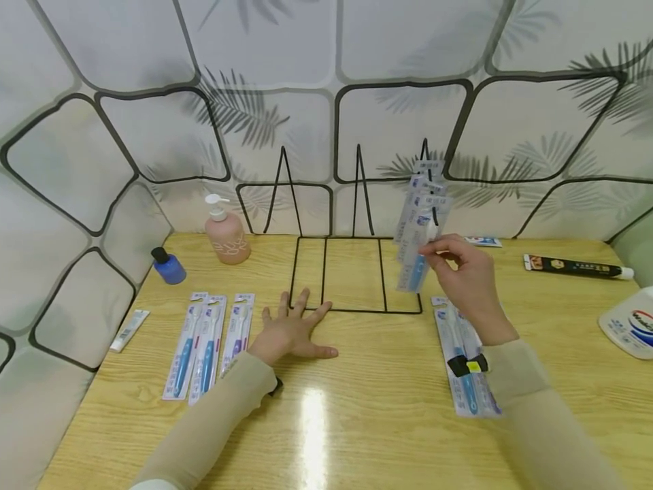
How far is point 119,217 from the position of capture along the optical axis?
581mm

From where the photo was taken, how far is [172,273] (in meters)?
0.65

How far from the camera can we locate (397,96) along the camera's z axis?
486 mm

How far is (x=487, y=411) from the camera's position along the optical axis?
0.52 m

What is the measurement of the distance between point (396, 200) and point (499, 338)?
0.33 meters

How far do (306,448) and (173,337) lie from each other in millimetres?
311

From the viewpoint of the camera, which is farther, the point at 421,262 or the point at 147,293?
the point at 147,293

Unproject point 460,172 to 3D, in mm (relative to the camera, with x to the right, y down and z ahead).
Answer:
(235, -142, 604)

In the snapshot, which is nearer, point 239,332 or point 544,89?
point 544,89

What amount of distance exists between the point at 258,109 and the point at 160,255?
0.36 m

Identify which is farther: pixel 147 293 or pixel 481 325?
pixel 147 293

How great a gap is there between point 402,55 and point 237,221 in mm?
417

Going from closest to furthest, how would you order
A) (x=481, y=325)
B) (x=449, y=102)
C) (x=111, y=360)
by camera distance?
(x=481, y=325) → (x=449, y=102) → (x=111, y=360)

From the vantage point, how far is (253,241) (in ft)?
2.49

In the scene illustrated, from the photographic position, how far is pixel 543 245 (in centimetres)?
73.0

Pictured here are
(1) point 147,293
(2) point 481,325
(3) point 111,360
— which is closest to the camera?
(2) point 481,325

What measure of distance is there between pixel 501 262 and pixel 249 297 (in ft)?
1.72

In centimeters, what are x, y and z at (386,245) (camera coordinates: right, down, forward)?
(13.1, 0.2, 74.3)

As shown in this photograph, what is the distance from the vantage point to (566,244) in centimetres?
72.6

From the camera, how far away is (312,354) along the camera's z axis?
54.8 centimetres

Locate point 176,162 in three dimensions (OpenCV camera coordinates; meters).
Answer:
(-0.281, -0.171, 0.587)

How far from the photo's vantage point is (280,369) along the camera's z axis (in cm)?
55.6

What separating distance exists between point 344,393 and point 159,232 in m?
0.54
